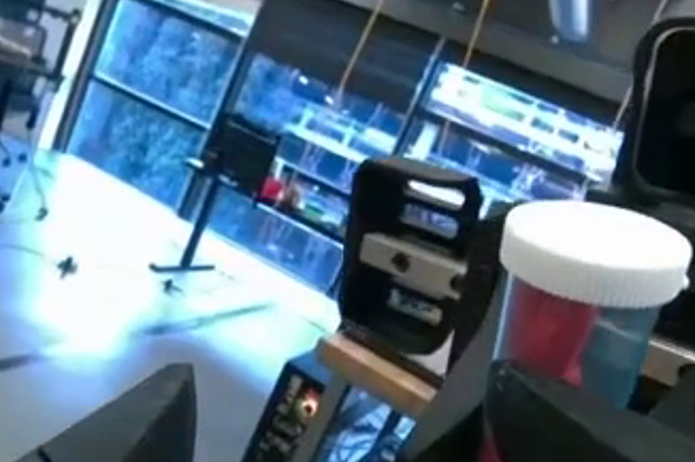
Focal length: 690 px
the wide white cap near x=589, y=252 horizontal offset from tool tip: Right by 0.03 metres.
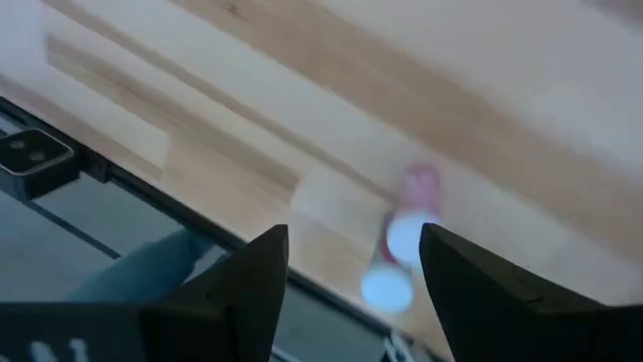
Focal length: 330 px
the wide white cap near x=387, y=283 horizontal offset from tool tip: Right by 0.02 metres.
